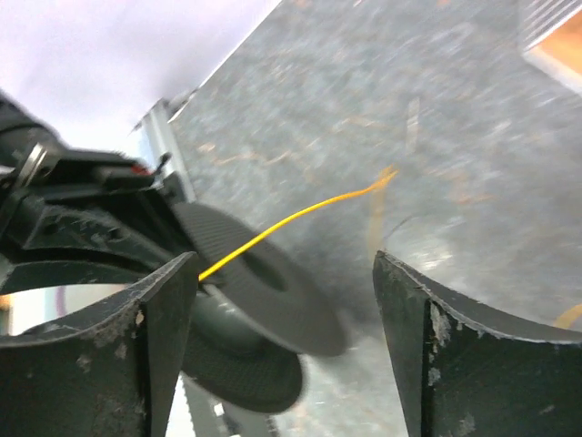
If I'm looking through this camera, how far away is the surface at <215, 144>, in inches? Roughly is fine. Roughly 23 inches from the viewpoint.
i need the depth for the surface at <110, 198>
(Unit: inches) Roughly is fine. Estimated at 8 inches.
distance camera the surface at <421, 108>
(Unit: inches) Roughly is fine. About 16 inches.
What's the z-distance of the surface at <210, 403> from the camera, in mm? That's 436 millimetres.
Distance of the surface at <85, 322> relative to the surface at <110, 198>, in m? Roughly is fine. Just about 0.14 metres.
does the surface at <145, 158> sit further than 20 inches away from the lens Yes
